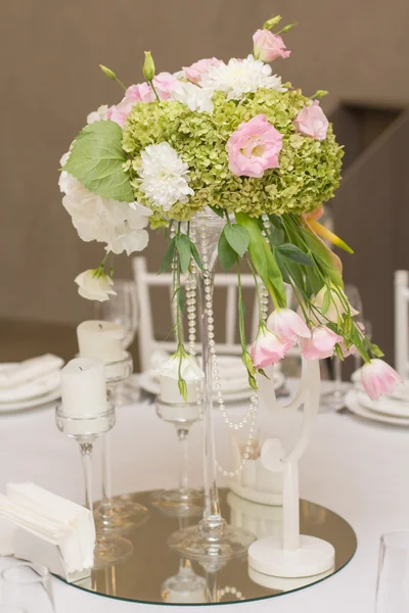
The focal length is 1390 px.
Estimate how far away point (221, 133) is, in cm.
169.7
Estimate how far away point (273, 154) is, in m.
1.677
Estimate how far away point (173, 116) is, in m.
1.707
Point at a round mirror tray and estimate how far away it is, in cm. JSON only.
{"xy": [191, 577], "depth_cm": 179.2}
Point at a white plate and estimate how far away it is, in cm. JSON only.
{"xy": [228, 396], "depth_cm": 255.1}
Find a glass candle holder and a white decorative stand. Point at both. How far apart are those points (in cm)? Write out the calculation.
Glass candle holder: at (108, 503), depth: about 197.9 cm
White decorative stand: at (275, 460), depth: about 184.2 cm
Gap in the image plane: about 24.3 cm
Depth gap = 197.9 - 184.2 = 13.7 cm
Total distance = sqrt(gap in the image plane^2 + depth gap^2) = sqrt(24.3^2 + 13.7^2) = 27.9 cm
